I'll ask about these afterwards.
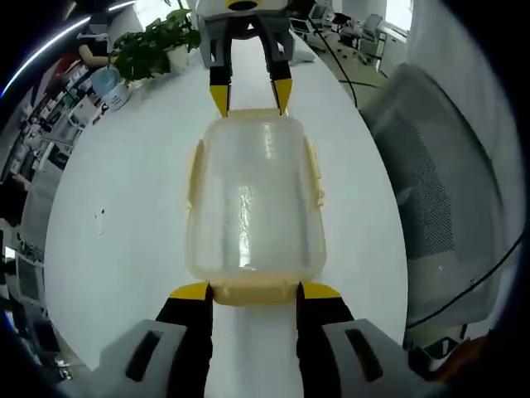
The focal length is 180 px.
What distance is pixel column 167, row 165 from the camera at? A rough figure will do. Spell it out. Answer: Thirty centimetres.
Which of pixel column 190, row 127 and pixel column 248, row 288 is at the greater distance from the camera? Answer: Pixel column 190, row 127.
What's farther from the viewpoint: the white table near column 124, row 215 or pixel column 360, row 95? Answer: Pixel column 360, row 95.
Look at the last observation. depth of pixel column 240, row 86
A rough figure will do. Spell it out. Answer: Thirty-eight centimetres.
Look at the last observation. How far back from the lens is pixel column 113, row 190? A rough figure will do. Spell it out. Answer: Thirty centimetres.
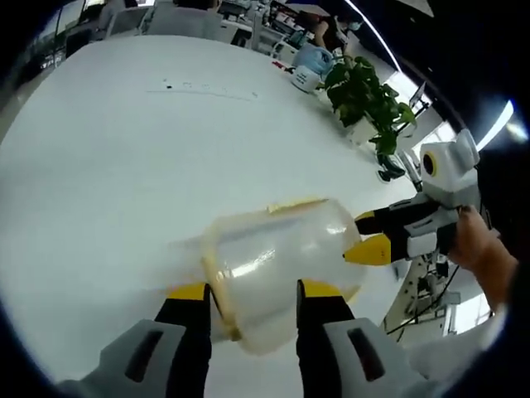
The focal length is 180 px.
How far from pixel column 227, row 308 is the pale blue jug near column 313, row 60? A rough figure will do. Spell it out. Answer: Seventy-eight centimetres.
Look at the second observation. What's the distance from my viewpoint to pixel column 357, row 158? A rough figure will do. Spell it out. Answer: Forty-nine centimetres.
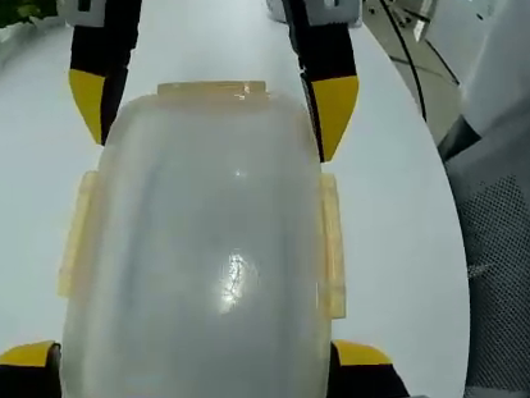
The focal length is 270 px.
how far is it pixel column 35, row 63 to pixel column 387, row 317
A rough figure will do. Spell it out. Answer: Fifty-four centimetres.
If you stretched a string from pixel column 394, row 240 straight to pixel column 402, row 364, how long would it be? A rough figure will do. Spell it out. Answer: Nine centimetres.
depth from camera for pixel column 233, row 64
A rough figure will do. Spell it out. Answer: Twenty-six centimetres.
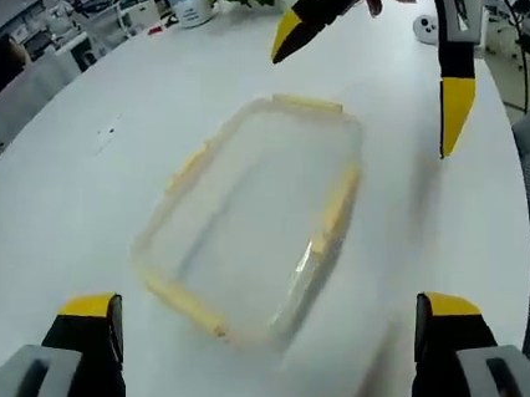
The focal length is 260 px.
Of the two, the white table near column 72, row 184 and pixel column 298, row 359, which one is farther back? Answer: The white table near column 72, row 184.
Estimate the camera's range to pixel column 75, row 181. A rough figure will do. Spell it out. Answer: Thirty-three centimetres.
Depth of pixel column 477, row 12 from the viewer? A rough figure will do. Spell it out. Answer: Eight centimetres.
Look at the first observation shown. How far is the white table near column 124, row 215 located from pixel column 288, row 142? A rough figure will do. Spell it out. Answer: Thirty-three centimetres.
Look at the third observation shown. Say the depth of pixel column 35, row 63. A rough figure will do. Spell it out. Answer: Twenty-seven centimetres.
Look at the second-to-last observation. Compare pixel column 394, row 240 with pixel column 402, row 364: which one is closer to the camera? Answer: Pixel column 402, row 364.
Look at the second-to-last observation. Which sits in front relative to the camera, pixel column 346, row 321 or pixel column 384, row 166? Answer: Pixel column 346, row 321.
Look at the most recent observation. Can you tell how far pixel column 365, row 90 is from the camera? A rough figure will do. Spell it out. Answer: Thirty-two centimetres.
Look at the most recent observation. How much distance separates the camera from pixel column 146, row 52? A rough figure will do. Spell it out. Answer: Sixty-three centimetres.
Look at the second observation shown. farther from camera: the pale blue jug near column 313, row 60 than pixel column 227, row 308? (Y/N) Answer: Y.
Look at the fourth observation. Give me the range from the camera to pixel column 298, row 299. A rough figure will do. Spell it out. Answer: Nineteen centimetres.
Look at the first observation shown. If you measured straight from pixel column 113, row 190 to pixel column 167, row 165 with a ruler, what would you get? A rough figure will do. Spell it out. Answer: Seventeen centimetres.
